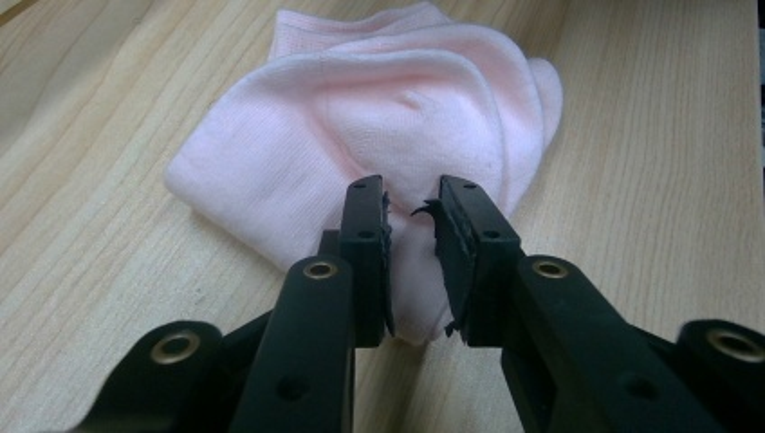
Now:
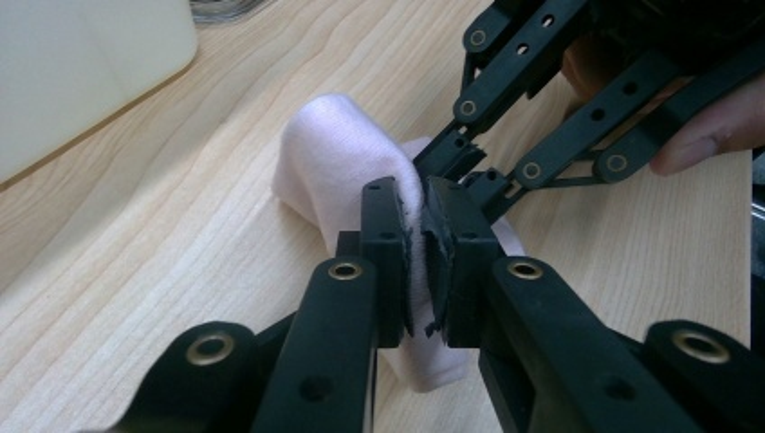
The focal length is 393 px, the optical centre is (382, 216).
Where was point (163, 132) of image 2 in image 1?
[62, 40]
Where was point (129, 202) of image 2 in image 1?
[27, 125]
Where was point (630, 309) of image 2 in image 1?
[636, 187]
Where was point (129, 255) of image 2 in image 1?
[34, 185]
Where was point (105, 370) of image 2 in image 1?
[18, 318]
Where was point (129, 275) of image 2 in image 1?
[37, 207]
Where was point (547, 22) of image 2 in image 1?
out of view
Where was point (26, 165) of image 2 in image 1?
out of view
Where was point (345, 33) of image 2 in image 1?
out of view
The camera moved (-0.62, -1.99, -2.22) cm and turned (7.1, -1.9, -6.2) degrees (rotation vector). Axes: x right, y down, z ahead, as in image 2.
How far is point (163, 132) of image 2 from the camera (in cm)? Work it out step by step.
Same point in image 1: (62, 40)
Lens distortion: small
Without the rotation = (62, 40) rotated by (-7.1, 1.9, 6.2) degrees = (115, 69)
Parallax in y = 69 - 132 = -63 px
Pixels from centre = 69 - 216 = -147 px
Depth = (focal length * move down - pixels from centre * move ahead) / parallax = (393 * (-1.99) - (-147) * (-2.22)) / (-63) = (-782.07 - 326.34) / (-63) = -1108.41 / (-63) = 17.6 cm
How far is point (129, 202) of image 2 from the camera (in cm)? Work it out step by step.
Same point in image 1: (27, 125)
Lens distortion: small
Without the rotation = (27, 125) rotated by (-7.1, 1.9, 6.2) degrees = (67, 142)
Parallax in x = 67 - 129 = -62 px
Pixels from centre = 67 - 382 = -315 px
Depth = (focal length * move right - pixels from centre * move ahead) / parallax = (393 * (-0.62) - (-315) * (-2.22)) / (-62) = (-243.66 - 699.3) / (-62) = -942.96 / (-62) = 15.2 cm
